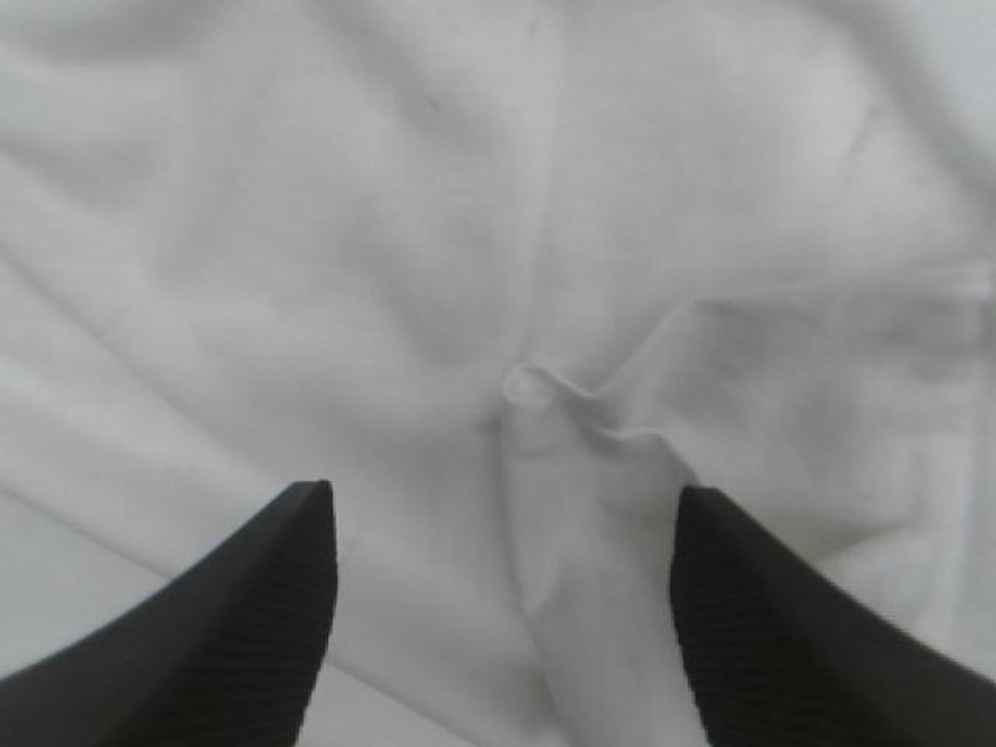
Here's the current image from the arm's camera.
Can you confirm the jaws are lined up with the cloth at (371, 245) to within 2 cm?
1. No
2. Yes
1.

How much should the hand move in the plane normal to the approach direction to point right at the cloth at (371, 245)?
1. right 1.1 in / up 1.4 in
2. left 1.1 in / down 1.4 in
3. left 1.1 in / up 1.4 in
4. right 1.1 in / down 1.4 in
3.

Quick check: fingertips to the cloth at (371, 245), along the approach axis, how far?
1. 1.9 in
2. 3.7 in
1.

